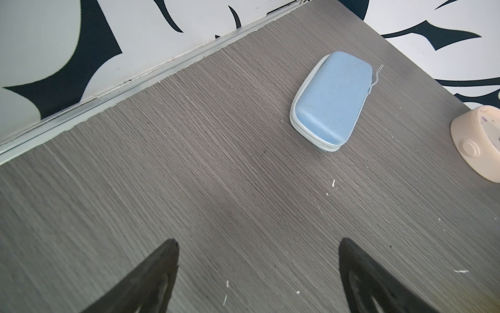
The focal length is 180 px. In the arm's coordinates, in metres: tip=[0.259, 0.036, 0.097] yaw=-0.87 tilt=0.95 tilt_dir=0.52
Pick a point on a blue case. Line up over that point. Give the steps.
Blue case: at (336, 88)
Spot straight below the gripper: (229, 251)
Error right in the image: about 0.126 m
Error up in the image: about 0.177 m
Image right, in the arm's axes = (cos(yaw), sin(yaw)) = (cos(-0.87), sin(-0.87)) = (0.645, -0.764)
Image up, in the arm's axes = (-sin(yaw), cos(yaw)) = (0.764, 0.645)
Move = error right * image right + error up * image up = 0.126 * (0.645, -0.764) + 0.177 * (0.764, 0.645) = (0.216, 0.018) m
New position = tip + move = (0.259, 0.036) + (0.216, 0.018) = (0.475, 0.054) m
Length of the move = sqrt(0.216^2 + 0.018^2) = 0.217 m
Lined up to begin with (within 0.02 m)? 0.217 >= 0.02, so no
